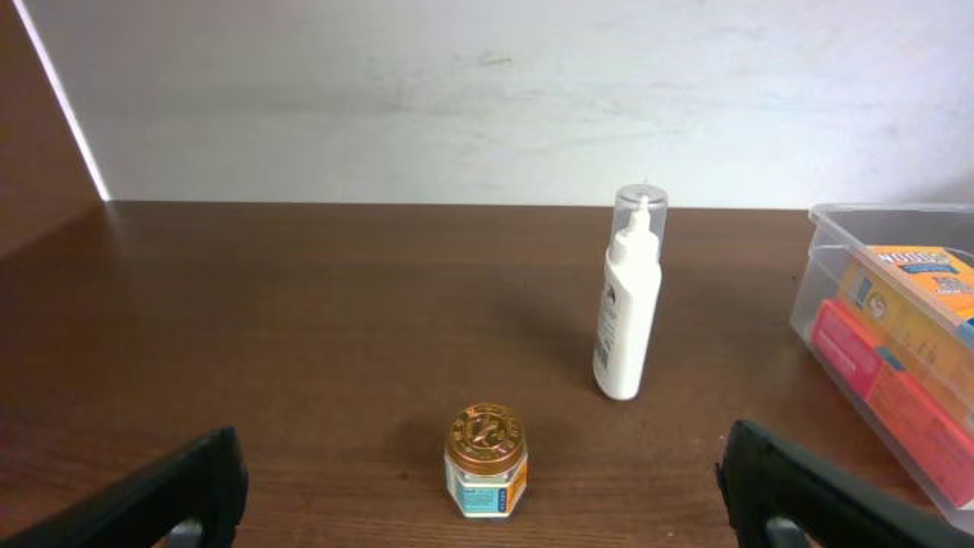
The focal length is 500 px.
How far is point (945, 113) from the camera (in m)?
0.546
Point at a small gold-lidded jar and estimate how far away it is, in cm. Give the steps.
Position in the image: (484, 451)
Endpoints: (486, 404), (486, 516)
Span in the image = 516 − 404 = 112 px
Real span ≈ 5.9 cm
Depth = focal length × real span ÷ span in the image = 500 × 5.9 ÷ 112 = 26.3 cm
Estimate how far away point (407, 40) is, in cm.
54.7
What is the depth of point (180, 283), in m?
0.482
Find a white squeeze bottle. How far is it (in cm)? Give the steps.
Position in the image: (633, 276)
Endpoints: (602, 294), (655, 301)
Span in the image = √((655 − 602)² + (301 − 294)²) = 53 px
Real span ≈ 3.2 cm
Depth = focal length × real span ÷ span in the image = 500 × 3.2 ÷ 53 = 30.2 cm
